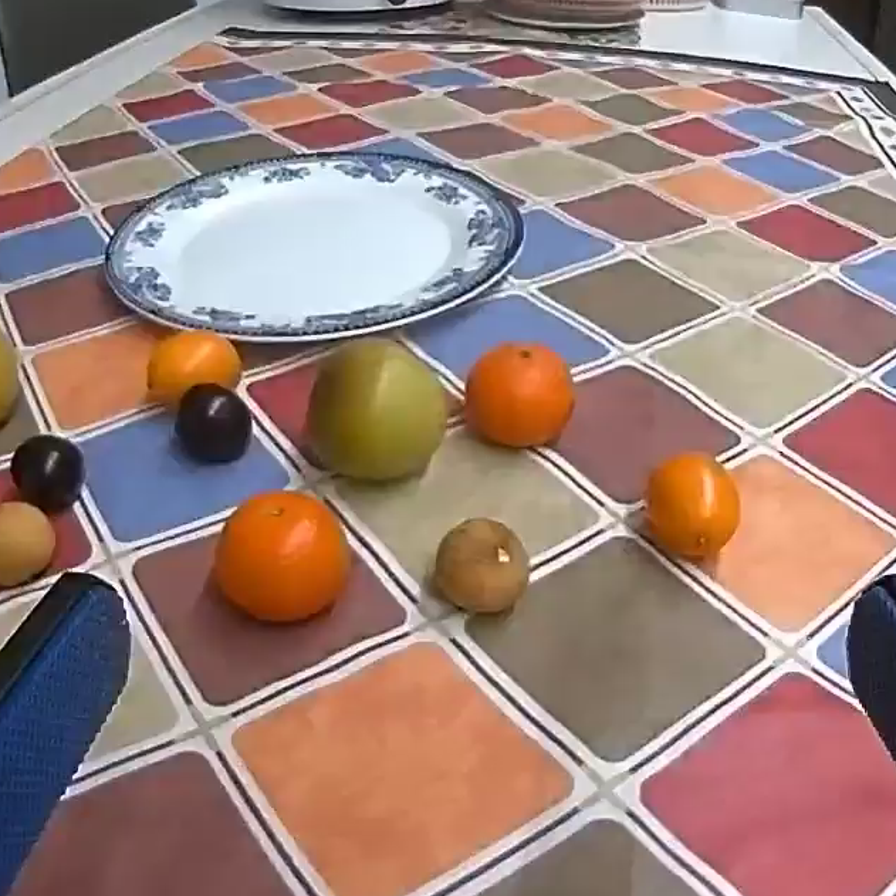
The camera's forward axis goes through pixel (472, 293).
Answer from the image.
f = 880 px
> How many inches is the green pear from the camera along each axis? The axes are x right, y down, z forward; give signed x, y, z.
-1.5, 1.1, 11.2
